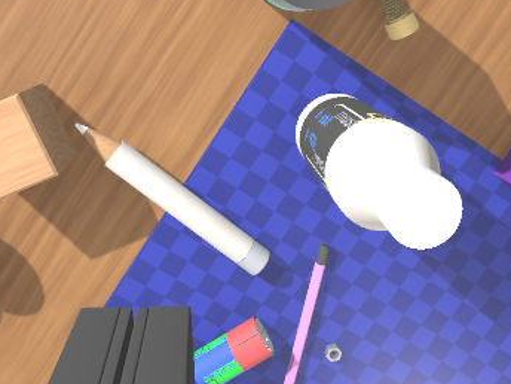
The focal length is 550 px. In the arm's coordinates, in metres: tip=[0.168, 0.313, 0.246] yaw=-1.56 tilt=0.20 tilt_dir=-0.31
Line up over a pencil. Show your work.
Pencil: at (303, 326)
Spot straight below the gripper: (179, 125)
Gap right in the image ~ 0.076 m
Gap up in the image ~ -0.138 m
Image right, in the arm's axes = (cos(yaw), sin(yaw)) = (cos(-1.56), sin(-1.56)) = (0.011, -1.000)
Image up, in the arm's axes = (-sin(yaw), cos(yaw)) = (1.000, 0.011)
Move = gap right * image right + gap up * image up = 0.076 * (0.011, -1.000) + (-0.138) * (1.000, 0.011) = (-0.137, -0.078) m
New position = tip + move = (0.168, 0.313) + (-0.137, -0.078) = (0.031, 0.235) m
Distance to move = sqrt((-0.137)**2 + (-0.078)**2) = 0.158 m
Lined up already (within 0.02 m)? 0.158 >= 0.02, so no
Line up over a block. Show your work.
Block: at (8, 146)
Spot straight below the gripper: (179, 125)
Gap right in the image ~ -0.090 m
Gap up in the image ~ 0.001 m
Image right, in the arm's axes = (cos(yaw), sin(yaw)) = (cos(-1.56), sin(-1.56)) = (0.011, -1.000)
Image up, in the arm's axes = (-sin(yaw), cos(yaw)) = (1.000, 0.011)
Move = gap right * image right + gap up * image up = -0.090 * (0.011, -1.000) + 0.001 * (1.000, 0.011) = (0.000, 0.090) m
New position = tip + move = (0.168, 0.313) + (0.000, 0.090) = (0.168, 0.403) m
Distance to move = sqrt(0.000**2 + 0.090**2) = 0.090 m
Lined up already (within 0.02 m)? 0.090 >= 0.02, so no
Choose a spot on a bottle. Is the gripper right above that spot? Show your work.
Bottle: at (378, 170)
Spot straight below the gripper: (179, 125)
Gap right in the image ~ 0.086 m
Gap up in the image ~ 0.002 m
Image right, in the arm's axes = (cos(yaw), sin(yaw)) = (cos(-1.56), sin(-1.56)) = (0.011, -1.000)
Image up, in the arm's axes = (-sin(yaw), cos(yaw)) = (1.000, 0.011)
Move = gap right * image right + gap up * image up = 0.086 * (0.011, -1.000) + 0.002 * (1.000, 0.011) = (0.003, -0.086) m
New position = tip + move = (0.168, 0.313) + (0.003, -0.086) = (0.171, 0.227) m
Distance to move = sqrt(0.003**2 + (-0.086)**2) = 0.086 m
Lined up (within 0.02 m)? 0.086 >= 0.02, so no
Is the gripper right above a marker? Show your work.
Marker: at (177, 201)
Spot straight below the gripper: (179, 125)
Gap right in the image ~ -0.003 m
Gap up in the image ~ -0.043 m
Image right, in the arm's axes = (cos(yaw), sin(yaw)) = (cos(-1.56), sin(-1.56)) = (0.011, -1.000)
Image up, in the arm's axes = (-sin(yaw), cos(yaw)) = (1.000, 0.011)
Move = gap right * image right + gap up * image up = -0.003 * (0.011, -1.000) + (-0.043) * (1.000, 0.011) = (-0.043, 0.003) m
New position = tip + move = (0.168, 0.313) + (-0.043, 0.003) = (0.125, 0.316) m
Distance to move = sqrt((-0.043)**2 + 0.003**2) = 0.043 m
Lined up (within 0.02 m)? 0.043 >= 0.02, so no
